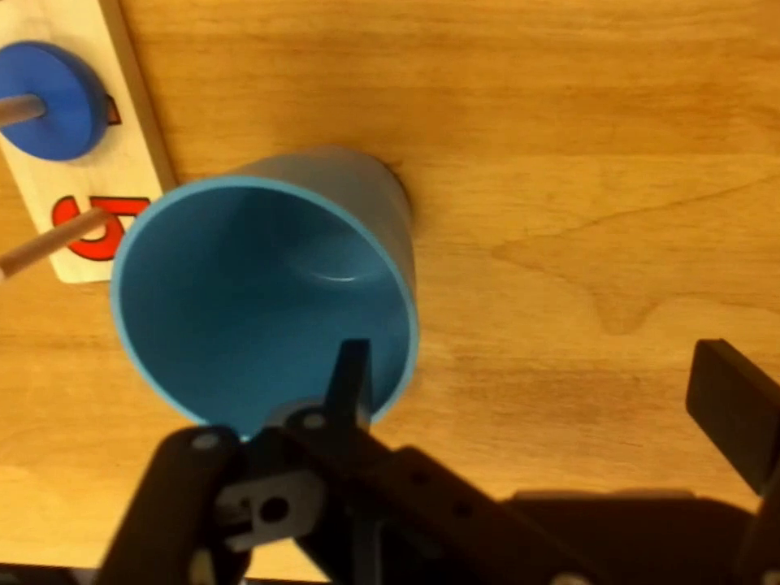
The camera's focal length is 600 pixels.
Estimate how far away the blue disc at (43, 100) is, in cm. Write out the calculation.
Physical size ≈ 3.8 cm
Endpoints: (11, 142), (77, 57)
Apparent size = √((77 − 11)² + (142 − 57)²) = 108 px
Depth = focal length × physical size / apparent size = 600 × 3.8 / 108 = 21.1 cm
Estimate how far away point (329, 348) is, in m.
0.20
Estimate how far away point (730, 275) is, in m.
0.23
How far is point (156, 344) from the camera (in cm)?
16.1
